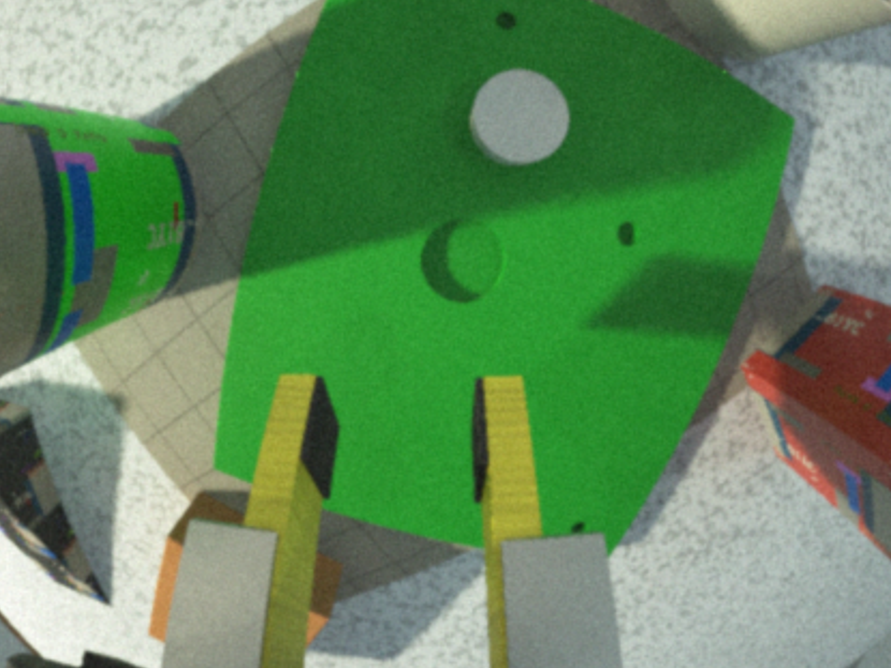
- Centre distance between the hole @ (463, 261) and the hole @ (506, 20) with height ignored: 82 millimetres
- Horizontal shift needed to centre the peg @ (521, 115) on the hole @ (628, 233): 53 millimetres
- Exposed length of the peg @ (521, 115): 14 millimetres
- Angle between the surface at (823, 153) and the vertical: 90°
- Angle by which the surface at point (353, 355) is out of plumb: 90°
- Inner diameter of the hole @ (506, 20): 7 millimetres
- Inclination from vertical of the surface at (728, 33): 2°
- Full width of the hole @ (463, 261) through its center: 27 millimetres
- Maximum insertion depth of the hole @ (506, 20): 4 millimetres
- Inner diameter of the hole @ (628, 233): 8 millimetres
